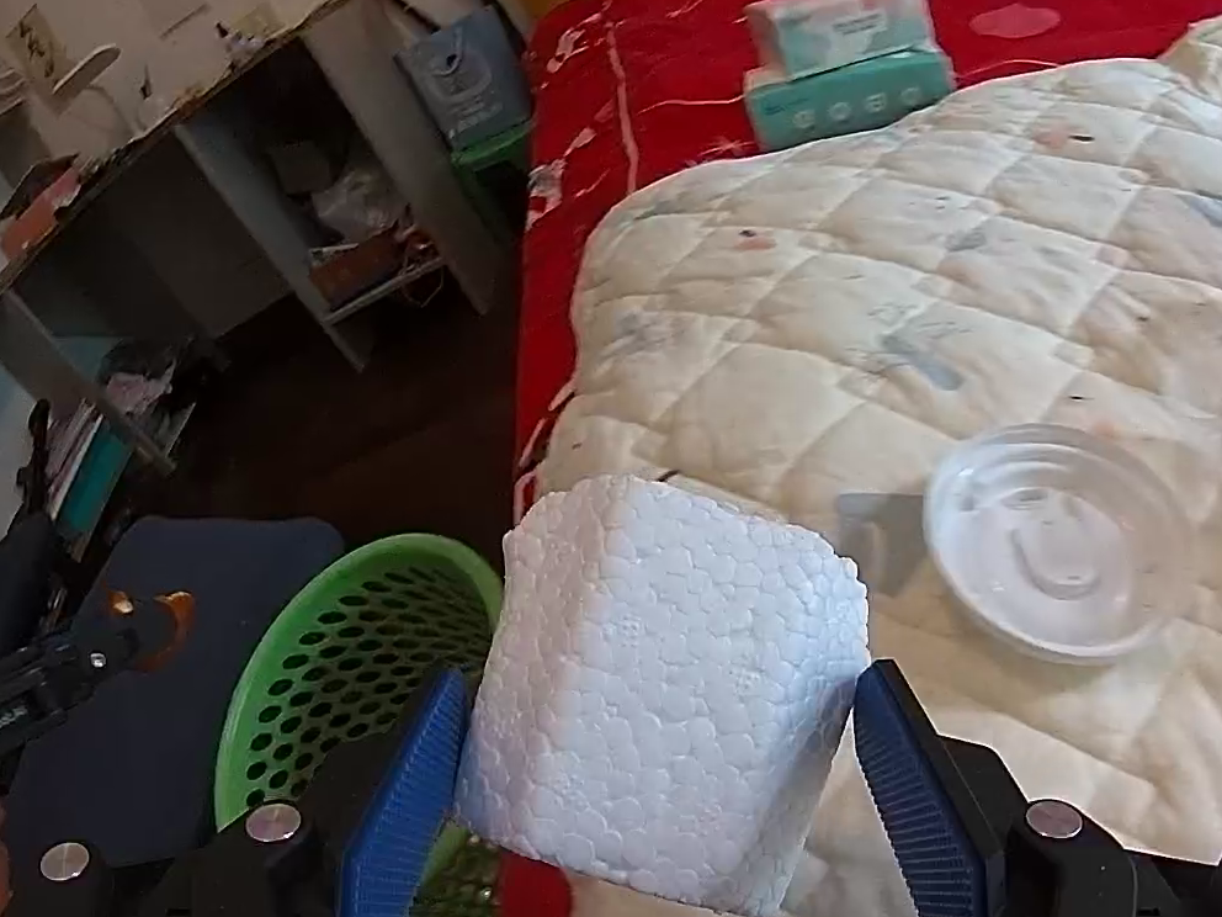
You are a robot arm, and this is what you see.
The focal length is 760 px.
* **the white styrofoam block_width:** 0.058 meters
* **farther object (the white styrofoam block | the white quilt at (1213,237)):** the white quilt
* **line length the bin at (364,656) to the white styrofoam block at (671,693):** 0.510 meters
